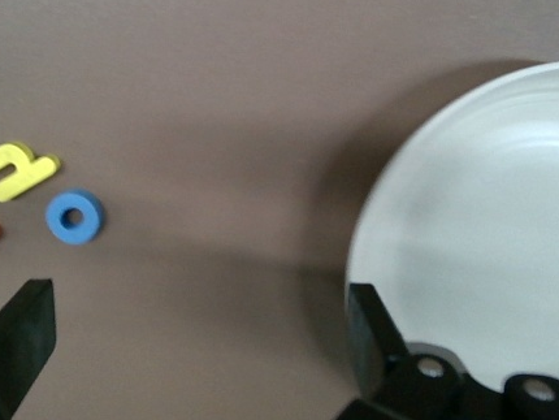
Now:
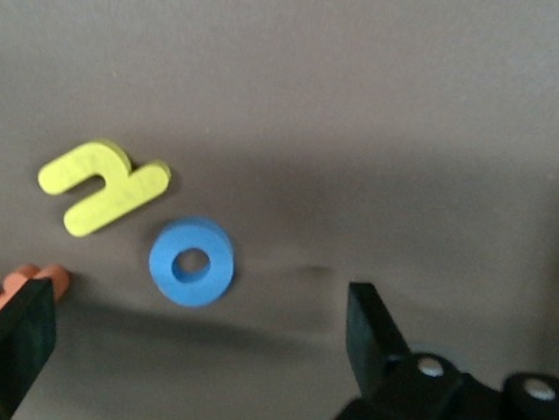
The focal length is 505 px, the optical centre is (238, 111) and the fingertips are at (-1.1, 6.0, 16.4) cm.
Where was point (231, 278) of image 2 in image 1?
[98, 226]
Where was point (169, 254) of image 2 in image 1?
[58, 211]
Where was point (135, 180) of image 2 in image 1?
[35, 167]
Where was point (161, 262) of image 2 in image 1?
[53, 216]
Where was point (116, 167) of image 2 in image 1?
[22, 159]
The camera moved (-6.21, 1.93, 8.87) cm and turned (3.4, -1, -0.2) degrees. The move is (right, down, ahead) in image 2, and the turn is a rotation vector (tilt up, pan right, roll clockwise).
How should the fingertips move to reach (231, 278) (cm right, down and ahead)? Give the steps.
Same point in image 1: (98, 226)
Lens distortion: small
Corrected for the turn = (98, 226) rotated by (-3.4, 1, 0.2) degrees = (105, 257)
Parallax in x = 105 - 231 = -126 px
Pixels from centre = 105 - 238 = -133 px
Depth = (focal length × move right - pixels from centre × move ahead) / parallax = (505 × (-6.21) - (-133) × 8.87) / (-126) = (-3136.05 - (-1179.71)) / (-126) = -1956.34 / (-126) = 15.5 cm
Right of the camera = (x - centre x) × depth / focal length = (231 - 238) × 15.5 / 505 = -0.2 cm
Down from the camera = (y - centre y) × depth / focal length = (278 - 111) × 15.5 / 505 = 5.1 cm
From the fingertips = (right, down, depth) - fingertips = (-0.2, 5.1, 15.5) - (-1.1, 6.0, 16.4) = (0.9, -0.9, -0.9) cm
Between the fingers? yes
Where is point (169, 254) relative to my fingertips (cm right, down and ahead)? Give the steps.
Same point in image 1: (58, 211)
Lens distortion: small
Corrected for the turn = (58, 211) rotated by (-3.4, 1, 0.2) degrees = (65, 241)
Parallax in x = 65 - 169 = -104 px
Pixels from centre = 65 - 238 = -173 px
Depth = (focal length × move right - pixels from centre × move ahead) / parallax = (505 × (-6.21) - (-173) × 8.87) / (-104) = (-3136.05 - (-1534.51)) / (-104) = -1601.54 / (-104) = 15.4 cm
Right of the camera = (x - centre x) × depth / focal length = (169 - 238) × 15.4 / 505 = -2.1 cm
Down from the camera = (y - centre y) × depth / focal length = (254 - 111) × 15.4 / 505 = 4.4 cm
From the fingertips = (right, down, depth) - fingertips = (-2.1, 4.4, 15.4) - (-1.1, 6.0, 16.4) = (-1.0, -1.6, -1.0) cm
Between the fingers? maybe
